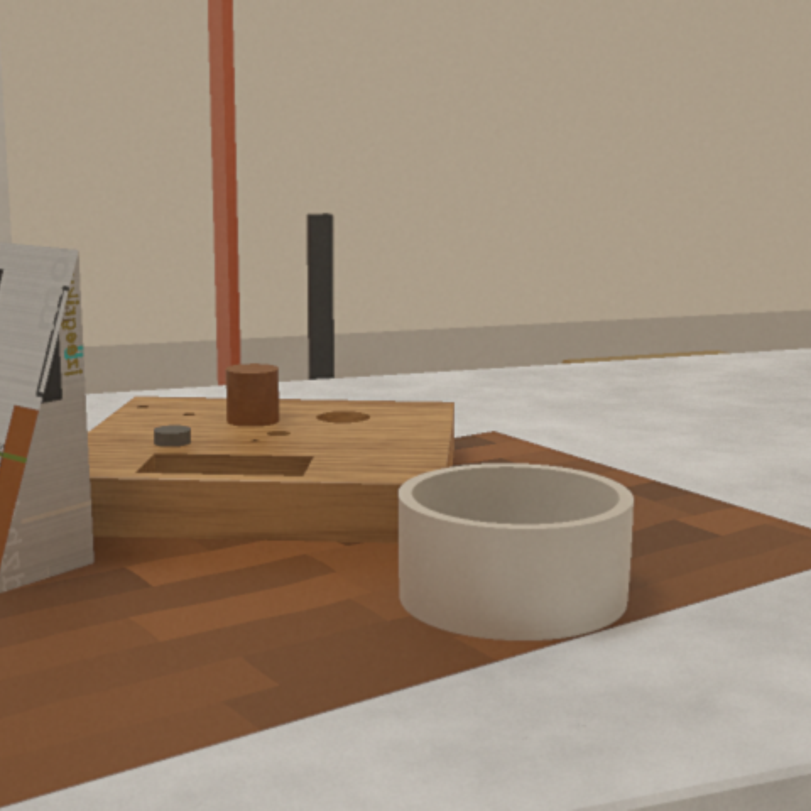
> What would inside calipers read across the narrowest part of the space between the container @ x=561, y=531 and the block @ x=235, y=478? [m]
0.023 m
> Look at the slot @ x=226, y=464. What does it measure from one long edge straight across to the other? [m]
0.033 m
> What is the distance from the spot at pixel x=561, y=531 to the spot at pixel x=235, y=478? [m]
0.164 m
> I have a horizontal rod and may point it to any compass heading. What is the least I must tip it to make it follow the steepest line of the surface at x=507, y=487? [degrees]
90 deg
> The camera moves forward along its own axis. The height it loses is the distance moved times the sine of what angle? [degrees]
12 deg
